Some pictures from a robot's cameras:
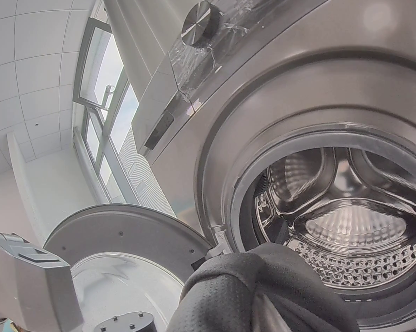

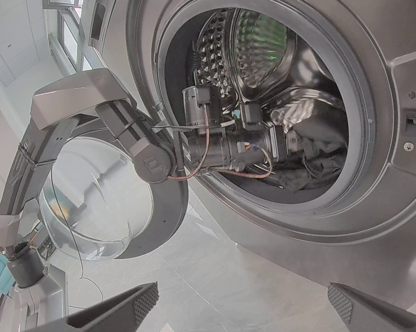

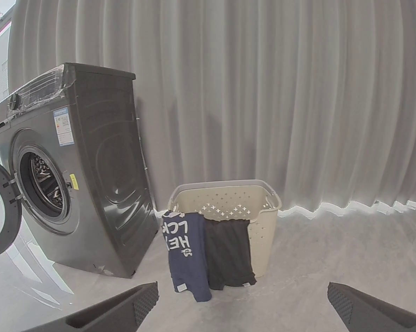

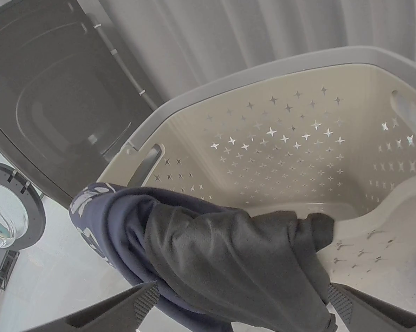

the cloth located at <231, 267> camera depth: 11cm
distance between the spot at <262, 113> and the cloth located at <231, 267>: 26cm
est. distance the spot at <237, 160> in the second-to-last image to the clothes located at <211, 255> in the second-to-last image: 62cm
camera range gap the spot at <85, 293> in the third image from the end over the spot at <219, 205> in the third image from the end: 42cm
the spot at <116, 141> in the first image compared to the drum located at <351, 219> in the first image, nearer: The drum located at <351, 219> in the first image
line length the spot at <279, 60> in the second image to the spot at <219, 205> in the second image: 40cm
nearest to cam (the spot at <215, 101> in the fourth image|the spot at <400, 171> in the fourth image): The spot at <400, 171> in the fourth image
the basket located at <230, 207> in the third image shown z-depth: 80cm
